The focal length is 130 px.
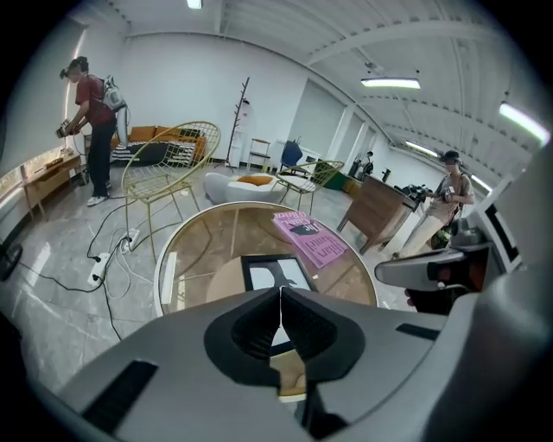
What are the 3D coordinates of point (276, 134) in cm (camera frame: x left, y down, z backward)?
(6.5, -203.2, -268.8)

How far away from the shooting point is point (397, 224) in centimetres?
124.4

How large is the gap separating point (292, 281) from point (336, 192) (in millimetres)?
3577

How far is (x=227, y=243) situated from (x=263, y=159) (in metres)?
3.073

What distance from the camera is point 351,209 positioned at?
4.542ft

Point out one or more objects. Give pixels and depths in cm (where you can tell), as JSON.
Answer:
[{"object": "round glass table", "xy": [167, 268]}, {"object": "wooden cabinet", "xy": [377, 203], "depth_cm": 112.3}, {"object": "gold wire chair", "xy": [168, 164]}]

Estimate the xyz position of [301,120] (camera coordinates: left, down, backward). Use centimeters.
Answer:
(-54.1, -248.0, -269.3)

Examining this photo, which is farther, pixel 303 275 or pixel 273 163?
pixel 273 163

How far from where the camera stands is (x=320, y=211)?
1.934 m

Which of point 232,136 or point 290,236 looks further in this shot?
point 232,136

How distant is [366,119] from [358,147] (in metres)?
0.965

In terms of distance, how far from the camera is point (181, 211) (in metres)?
1.014

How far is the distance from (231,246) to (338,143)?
13.865ft

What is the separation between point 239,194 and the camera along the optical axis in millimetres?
1056

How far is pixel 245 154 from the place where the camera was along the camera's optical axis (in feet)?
9.056

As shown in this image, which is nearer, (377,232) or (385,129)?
(377,232)

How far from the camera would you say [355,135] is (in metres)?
3.411

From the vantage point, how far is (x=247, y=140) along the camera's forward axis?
2.571 meters
